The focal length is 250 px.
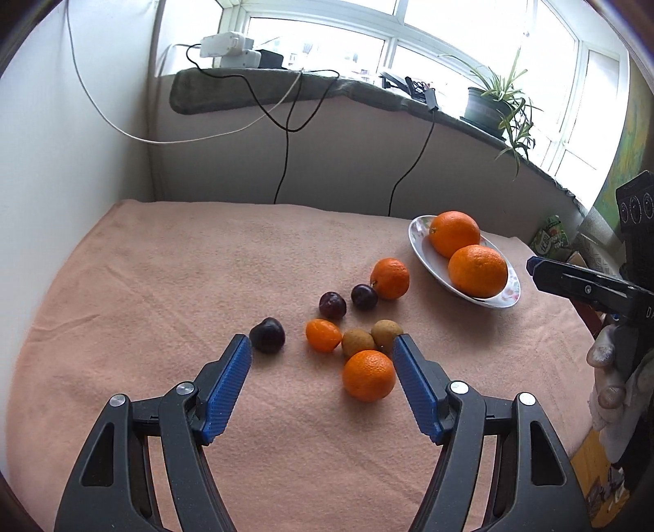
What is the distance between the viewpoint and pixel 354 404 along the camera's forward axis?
162 mm

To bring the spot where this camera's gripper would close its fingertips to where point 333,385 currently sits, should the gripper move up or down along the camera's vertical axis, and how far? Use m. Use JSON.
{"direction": "down", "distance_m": 0.048}

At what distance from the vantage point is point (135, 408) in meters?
0.060

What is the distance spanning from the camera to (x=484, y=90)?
404 millimetres

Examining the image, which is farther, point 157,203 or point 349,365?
point 157,203

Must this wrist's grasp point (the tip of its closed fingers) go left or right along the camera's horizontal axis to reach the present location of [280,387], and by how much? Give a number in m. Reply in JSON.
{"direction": "left", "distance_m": 0.029}

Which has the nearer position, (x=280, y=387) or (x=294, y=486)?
(x=294, y=486)

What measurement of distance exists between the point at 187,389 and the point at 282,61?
53.8cm

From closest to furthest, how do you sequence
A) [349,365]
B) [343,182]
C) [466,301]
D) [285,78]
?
[349,365]
[466,301]
[285,78]
[343,182]

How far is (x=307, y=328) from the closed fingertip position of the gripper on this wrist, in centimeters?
6.3

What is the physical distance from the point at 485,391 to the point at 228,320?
0.239 meters

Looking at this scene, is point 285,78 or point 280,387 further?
point 285,78

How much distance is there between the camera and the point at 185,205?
0.994 feet

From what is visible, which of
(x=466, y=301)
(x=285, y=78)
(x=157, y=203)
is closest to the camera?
(x=466, y=301)

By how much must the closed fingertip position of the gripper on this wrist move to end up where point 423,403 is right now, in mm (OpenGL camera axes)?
(36, -11, 56)

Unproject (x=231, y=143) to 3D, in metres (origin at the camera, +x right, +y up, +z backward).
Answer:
(-0.162, 0.230, -0.387)

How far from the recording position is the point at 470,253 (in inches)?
9.18

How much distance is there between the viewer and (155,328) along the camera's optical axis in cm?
16.9

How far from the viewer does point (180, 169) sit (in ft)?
1.317

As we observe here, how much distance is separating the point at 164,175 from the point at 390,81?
2.238ft

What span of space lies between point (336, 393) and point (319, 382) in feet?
0.048

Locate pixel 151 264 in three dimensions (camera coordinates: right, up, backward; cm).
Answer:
(-17.5, 0.7, -21.6)

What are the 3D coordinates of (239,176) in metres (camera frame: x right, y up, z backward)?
(-0.156, 0.180, -0.431)

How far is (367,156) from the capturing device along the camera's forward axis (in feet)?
1.459

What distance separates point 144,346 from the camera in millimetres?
156

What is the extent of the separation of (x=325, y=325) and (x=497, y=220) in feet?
2.320

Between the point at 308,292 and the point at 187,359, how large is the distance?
12.4 cm
